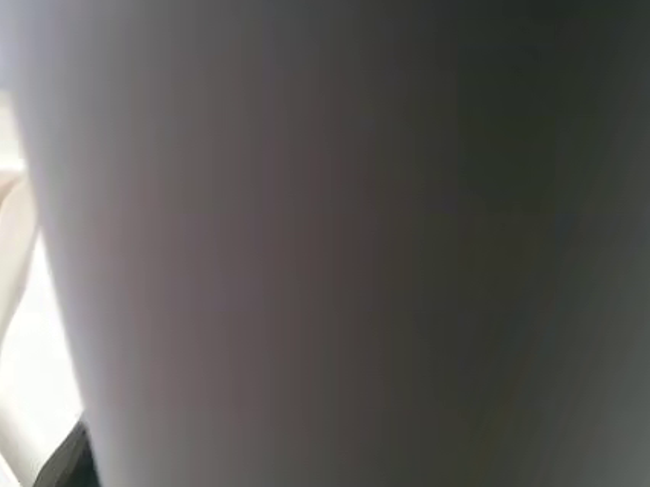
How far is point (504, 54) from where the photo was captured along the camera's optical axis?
0.126 ft

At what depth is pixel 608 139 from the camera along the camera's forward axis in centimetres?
4.2

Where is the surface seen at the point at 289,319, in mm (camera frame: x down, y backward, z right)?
(5, -44, -3)

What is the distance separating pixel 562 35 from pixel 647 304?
0.022 metres

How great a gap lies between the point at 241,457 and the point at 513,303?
0.97 inches

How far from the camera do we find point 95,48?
0.140 ft

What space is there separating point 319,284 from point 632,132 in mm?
23

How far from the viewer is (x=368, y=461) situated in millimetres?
49

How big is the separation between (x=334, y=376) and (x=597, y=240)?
21mm

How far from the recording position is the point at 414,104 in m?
0.039

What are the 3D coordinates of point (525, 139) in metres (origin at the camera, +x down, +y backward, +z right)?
(-0.007, -0.041, 0.013)

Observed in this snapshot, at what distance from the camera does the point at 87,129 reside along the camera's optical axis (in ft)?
0.146

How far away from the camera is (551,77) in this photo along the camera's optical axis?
0.040 metres

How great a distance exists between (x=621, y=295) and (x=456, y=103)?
0.020 metres

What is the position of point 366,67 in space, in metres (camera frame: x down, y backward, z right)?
(-0.011, -0.038, 0.002)

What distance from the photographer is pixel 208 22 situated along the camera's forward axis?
0.128ft

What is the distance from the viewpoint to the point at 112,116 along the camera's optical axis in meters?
0.043

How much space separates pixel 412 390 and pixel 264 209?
0.057 feet
